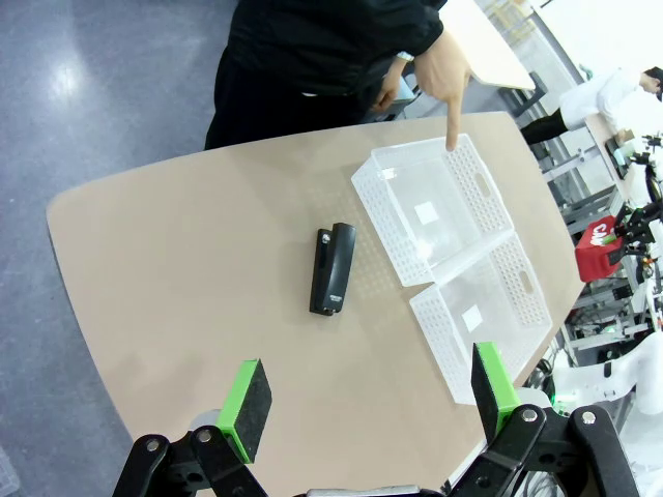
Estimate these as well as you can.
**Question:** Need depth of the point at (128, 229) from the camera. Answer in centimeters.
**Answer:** 38.5 centimeters

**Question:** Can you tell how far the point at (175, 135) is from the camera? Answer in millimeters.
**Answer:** 1399 millimeters

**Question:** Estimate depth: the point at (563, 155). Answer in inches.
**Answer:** 139.6 inches

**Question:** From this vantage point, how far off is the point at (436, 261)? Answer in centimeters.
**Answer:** 63.0 centimeters

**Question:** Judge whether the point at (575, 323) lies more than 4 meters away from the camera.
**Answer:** nope

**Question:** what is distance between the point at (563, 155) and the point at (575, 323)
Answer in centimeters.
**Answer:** 200.5 centimeters

